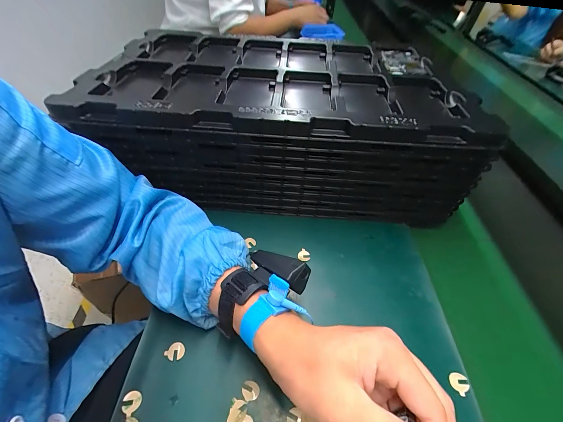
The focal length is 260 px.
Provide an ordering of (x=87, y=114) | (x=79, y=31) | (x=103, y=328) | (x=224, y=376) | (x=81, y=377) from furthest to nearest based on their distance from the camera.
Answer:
(x=79, y=31), (x=103, y=328), (x=81, y=377), (x=87, y=114), (x=224, y=376)

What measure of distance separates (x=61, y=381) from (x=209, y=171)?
349 millimetres

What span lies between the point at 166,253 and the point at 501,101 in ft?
4.542

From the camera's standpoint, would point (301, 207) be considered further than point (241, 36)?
No

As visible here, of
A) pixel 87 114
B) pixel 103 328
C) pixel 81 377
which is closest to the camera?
pixel 87 114

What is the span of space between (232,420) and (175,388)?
65 millimetres

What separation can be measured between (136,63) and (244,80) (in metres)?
0.164

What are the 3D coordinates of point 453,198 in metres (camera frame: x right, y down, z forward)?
(0.257, -0.018, 0.387)

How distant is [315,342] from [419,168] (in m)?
0.261

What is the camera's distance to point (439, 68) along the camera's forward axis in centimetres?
84.9

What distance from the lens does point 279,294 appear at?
245 mm

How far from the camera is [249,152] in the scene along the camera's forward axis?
0.340 meters

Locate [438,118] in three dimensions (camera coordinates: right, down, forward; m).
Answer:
(0.199, -0.117, 0.327)

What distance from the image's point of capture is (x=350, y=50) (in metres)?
0.514

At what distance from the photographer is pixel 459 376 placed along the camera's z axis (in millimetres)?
277

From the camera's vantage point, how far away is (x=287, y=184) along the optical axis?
37.7 cm

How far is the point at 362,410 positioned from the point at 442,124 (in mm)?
315

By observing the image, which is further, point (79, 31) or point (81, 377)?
point (79, 31)

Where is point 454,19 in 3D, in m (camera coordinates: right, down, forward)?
(0.991, -1.097, 1.473)

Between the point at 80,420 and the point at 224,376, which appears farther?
the point at 80,420

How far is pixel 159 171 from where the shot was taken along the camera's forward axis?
36.8cm

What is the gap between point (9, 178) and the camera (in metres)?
0.218

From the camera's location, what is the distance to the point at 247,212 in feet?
1.389
